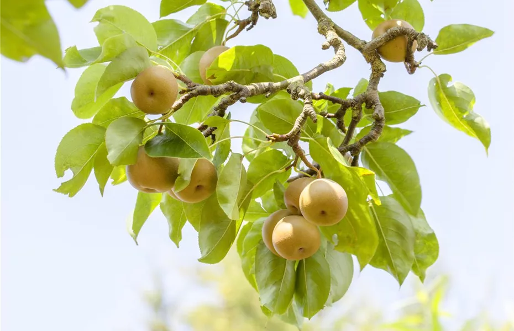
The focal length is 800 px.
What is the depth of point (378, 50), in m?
1.277
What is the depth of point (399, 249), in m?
1.235
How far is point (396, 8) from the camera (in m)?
1.361
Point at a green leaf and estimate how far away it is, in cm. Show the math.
Pixel: (357, 195)
Endpoints: (329, 139), (367, 262)
Size in pixels = sqrt((367 - 329)^2 + (262 - 139)^2) = 129 px
True size: about 18.3 cm
Depth = focal length * true size / size in pixels = 800 * 18.3 / 129 = 113.5 cm
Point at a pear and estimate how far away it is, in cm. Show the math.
Pixel: (324, 202)
Endpoints: (299, 198), (347, 207)
Size in pixels = sqrt((347 - 299)^2 + (207 - 198)^2) = 49 px
True size: about 6.5 cm
Depth = focal length * true size / size in pixels = 800 * 6.5 / 49 = 106.1 cm
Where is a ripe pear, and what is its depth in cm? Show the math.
Pixel: (152, 172)
Endpoints: (126, 172), (177, 173)
Size in pixels = sqrt((177 - 126)^2 + (173 - 172)^2) = 51 px
True size: about 6.6 cm
Depth = focal length * true size / size in pixels = 800 * 6.6 / 51 = 103.5 cm
